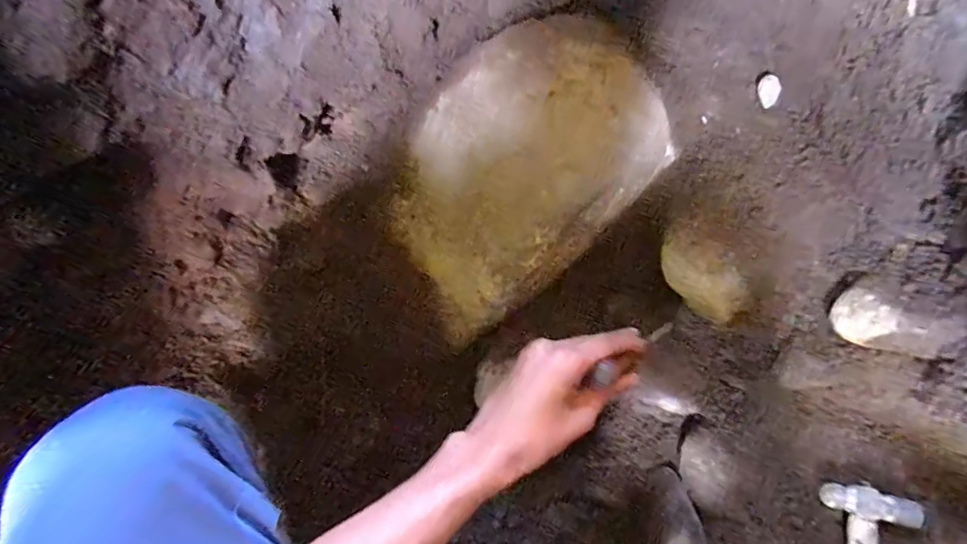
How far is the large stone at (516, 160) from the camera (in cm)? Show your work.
Edge pixels: (412, 260), (635, 56)
Physical size ≈ 32.4 cm
Size in the image = √((635 − 412)² + (260 − 56)²) = 302 px
Focal length ≈ 520 px
Depth = focal length × physical size ÷ size in the image = 520 × 32.4 ÷ 302 = 55.8 cm
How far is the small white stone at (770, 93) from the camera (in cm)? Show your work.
Edge pixels: (768, 72), (768, 109)
Physical size ≈ 3.7 cm
Size in the image = 109 − 72 = 37 px
Depth = focal length × physical size ÷ size in the image = 520 × 3.7 ÷ 37 = 52.0 cm
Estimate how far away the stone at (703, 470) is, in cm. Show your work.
Edge pixels: (686, 433), (725, 512)
Physical size ≈ 9.3 cm
Size in the image = √((725 − 686)² + (512 − 433)²) = 88 px
Depth = focal length × physical size ÷ size in the image = 520 × 9.3 ÷ 88 = 55.0 cm
